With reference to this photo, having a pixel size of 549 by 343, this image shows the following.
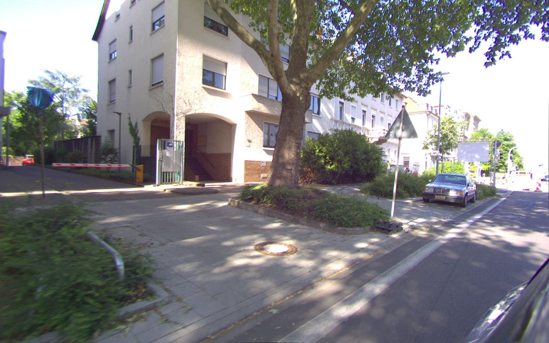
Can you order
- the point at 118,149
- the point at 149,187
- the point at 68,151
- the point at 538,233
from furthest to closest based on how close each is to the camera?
the point at 68,151
the point at 118,149
the point at 149,187
the point at 538,233

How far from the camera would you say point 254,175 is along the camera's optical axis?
60.8 feet

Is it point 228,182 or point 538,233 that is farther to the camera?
point 228,182

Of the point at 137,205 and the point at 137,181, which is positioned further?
the point at 137,181

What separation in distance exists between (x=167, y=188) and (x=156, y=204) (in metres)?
3.85

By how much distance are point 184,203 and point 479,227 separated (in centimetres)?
853

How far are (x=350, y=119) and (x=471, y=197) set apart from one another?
15.7 metres

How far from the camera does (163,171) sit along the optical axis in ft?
51.1

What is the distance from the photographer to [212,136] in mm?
20431

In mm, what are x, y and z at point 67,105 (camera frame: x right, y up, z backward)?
(-34973, 10300, -48715)

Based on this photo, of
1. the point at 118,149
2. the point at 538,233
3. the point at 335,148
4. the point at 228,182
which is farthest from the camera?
the point at 118,149

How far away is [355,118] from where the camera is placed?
98.8 feet

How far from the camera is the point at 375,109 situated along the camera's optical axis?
110ft

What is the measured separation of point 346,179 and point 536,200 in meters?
10.3

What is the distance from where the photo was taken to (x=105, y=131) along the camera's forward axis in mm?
22947

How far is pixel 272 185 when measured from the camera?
8.23m

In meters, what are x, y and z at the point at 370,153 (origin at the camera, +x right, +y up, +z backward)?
(7.40, 1.04, -21.06)

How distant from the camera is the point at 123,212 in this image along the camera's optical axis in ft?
23.3

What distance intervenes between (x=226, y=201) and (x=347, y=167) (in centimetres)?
1217

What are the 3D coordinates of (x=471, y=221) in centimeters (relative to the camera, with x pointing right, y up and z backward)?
(598, -155, -849)

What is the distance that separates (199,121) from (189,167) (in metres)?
3.62

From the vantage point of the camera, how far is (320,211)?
6.84 m

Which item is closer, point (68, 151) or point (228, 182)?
point (228, 182)
